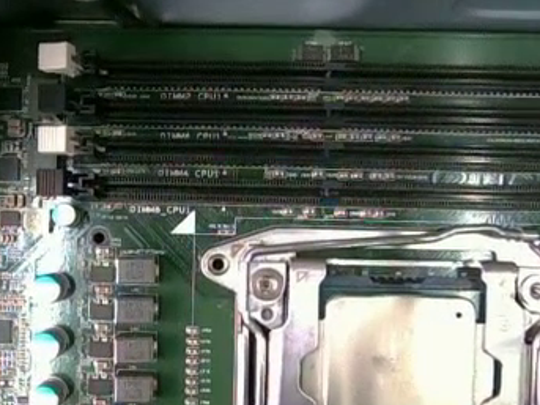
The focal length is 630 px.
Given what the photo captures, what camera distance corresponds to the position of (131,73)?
166mm

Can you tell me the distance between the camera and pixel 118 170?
164 mm

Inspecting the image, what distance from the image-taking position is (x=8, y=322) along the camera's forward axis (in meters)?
0.158

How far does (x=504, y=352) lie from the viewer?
0.164m

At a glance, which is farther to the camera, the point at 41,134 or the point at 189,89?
the point at 189,89

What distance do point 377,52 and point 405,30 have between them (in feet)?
0.034

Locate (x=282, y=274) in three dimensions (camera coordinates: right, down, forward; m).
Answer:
(0.003, 0.019, 0.162)

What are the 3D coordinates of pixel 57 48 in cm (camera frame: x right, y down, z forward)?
(-5.1, -3.7, 14.7)

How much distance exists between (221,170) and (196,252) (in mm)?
23

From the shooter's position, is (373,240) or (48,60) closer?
(48,60)

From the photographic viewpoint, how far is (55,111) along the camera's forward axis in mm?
147

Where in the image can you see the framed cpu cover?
(298, 363)

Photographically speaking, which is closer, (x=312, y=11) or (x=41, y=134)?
(x=41, y=134)

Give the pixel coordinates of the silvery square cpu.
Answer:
[395, 378]

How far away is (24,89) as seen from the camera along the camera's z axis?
0.164 metres

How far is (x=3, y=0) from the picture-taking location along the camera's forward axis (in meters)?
0.153

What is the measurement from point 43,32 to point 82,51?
2.3cm

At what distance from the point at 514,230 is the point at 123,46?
114 mm

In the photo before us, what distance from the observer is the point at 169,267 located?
165 mm
